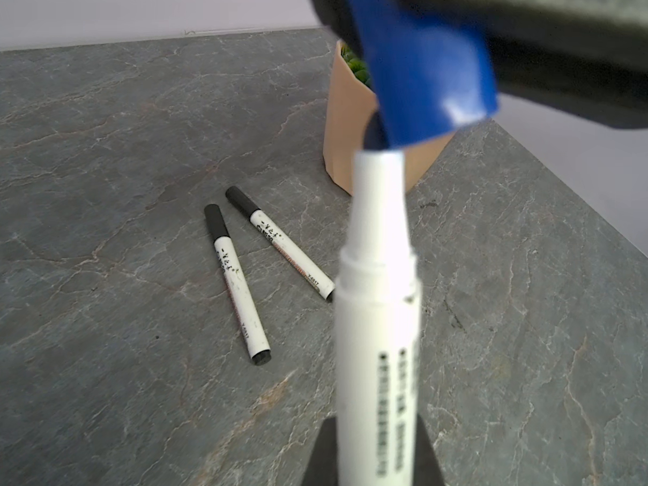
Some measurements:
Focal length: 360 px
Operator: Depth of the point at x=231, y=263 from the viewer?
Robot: 298 mm
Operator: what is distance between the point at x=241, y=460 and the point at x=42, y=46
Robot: 430 mm
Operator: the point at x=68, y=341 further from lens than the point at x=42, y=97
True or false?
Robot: False
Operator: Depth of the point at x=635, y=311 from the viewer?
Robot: 402 mm
